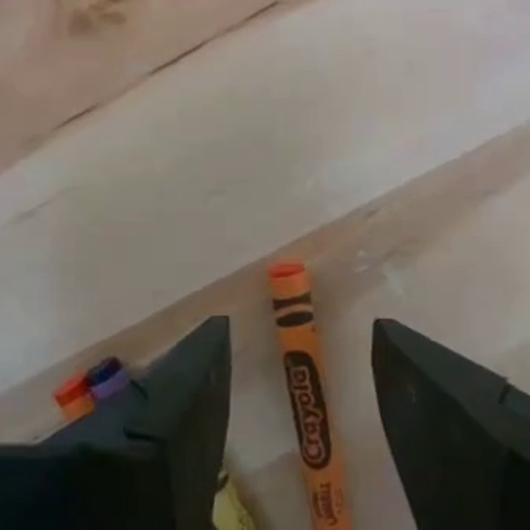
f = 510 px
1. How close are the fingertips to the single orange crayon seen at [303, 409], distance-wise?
17mm
